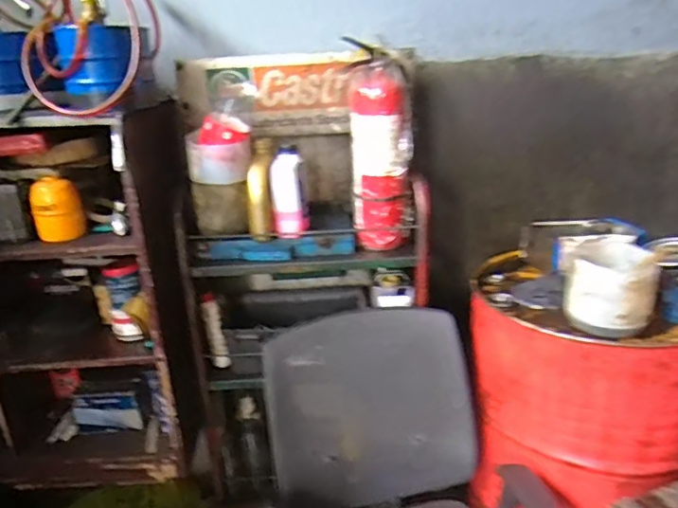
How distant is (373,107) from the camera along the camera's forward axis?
1303 millimetres

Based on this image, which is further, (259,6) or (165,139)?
(259,6)

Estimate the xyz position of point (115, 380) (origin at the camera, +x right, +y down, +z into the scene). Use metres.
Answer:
(-0.614, 0.348, 1.487)

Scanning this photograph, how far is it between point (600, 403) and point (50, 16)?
1.436 m

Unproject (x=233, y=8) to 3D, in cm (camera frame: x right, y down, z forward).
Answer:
(-33.6, -78.2, 171.8)

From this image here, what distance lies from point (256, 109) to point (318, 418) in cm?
83.9

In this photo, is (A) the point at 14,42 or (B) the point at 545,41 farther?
(B) the point at 545,41

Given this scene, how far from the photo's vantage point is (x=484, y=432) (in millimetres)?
1381

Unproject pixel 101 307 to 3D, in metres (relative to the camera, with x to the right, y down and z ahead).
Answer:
(-0.625, 0.141, 1.422)

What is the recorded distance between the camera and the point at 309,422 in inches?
56.17

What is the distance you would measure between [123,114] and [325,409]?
87.3 cm

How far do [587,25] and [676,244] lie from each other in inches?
29.31

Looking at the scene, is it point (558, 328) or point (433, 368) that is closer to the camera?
point (558, 328)

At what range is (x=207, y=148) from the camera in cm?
127.5

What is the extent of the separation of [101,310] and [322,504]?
0.773 meters

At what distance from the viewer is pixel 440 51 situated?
169.7 cm

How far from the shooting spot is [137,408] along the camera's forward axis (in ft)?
4.902

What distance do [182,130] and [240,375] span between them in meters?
0.711

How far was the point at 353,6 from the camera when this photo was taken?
1694mm

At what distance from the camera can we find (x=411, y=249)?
1428 millimetres

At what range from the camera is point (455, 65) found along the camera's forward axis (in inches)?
63.64

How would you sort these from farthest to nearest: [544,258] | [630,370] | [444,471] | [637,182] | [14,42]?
1. [637,182]
2. [544,258]
3. [444,471]
4. [14,42]
5. [630,370]

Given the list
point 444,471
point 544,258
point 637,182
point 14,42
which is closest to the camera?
point 14,42
